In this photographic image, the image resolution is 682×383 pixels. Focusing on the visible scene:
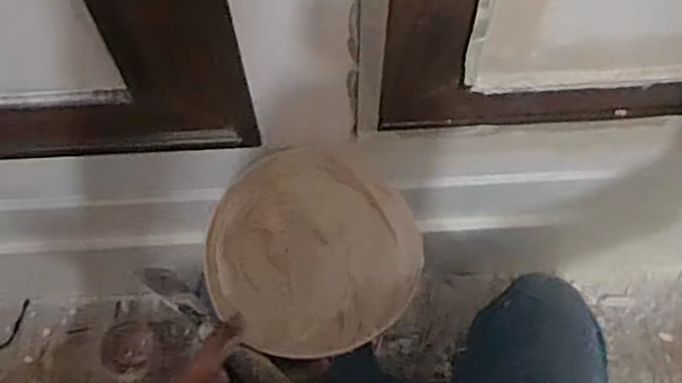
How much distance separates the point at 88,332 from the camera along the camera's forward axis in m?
1.021

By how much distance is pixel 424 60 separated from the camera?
58.2cm

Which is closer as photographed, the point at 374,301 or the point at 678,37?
the point at 678,37

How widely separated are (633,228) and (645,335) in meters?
0.233

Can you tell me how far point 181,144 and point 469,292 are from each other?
0.541 meters

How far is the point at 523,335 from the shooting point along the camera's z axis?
723mm

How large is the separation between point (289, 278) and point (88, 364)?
49.7cm

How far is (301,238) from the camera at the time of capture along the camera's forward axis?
673mm

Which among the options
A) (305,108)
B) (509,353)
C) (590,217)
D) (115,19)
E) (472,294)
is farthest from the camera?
(472,294)

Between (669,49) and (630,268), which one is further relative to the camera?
(630,268)

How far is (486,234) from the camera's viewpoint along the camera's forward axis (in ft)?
3.345

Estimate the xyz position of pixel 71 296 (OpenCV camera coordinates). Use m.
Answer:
(-0.412, 0.161, 1.038)

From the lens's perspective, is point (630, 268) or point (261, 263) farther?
point (630, 268)

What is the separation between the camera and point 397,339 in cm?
100.5

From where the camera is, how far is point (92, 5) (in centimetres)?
48.8

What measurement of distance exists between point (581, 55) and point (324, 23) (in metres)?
0.221

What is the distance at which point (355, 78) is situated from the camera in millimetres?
596

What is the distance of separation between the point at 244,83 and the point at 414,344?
55.7cm

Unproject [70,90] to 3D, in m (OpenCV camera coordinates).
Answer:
(-0.234, -0.087, 0.587)

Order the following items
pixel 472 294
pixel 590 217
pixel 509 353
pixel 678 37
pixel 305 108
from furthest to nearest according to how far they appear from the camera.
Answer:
pixel 472 294 → pixel 590 217 → pixel 509 353 → pixel 305 108 → pixel 678 37

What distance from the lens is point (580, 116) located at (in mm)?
671

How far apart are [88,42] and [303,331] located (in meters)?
0.316

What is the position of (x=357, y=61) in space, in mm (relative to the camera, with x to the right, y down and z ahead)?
(14, -109, 569)
